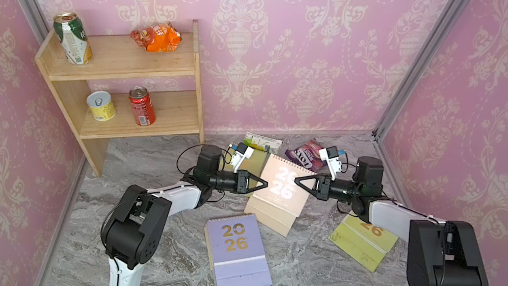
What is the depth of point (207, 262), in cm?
89.4
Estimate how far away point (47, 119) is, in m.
0.968
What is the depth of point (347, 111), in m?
1.187
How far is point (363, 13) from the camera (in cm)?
88.9
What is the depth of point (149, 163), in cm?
114.1
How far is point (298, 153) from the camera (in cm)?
111.6
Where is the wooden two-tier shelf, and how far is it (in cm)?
(113, 58), 82.1 cm
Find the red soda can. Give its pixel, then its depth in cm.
(143, 105), 88.3 cm
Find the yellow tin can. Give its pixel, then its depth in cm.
(100, 103), 93.8 cm
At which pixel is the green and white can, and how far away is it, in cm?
(69, 28), 71.1 cm
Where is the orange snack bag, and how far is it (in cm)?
(165, 37), 77.9 cm
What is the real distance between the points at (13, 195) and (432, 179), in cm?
125.6
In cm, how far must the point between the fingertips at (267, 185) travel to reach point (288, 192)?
6.4
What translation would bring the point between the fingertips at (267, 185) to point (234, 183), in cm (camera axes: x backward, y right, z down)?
4.0, -9.9, -0.9
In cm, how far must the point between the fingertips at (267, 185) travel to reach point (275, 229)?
14.6
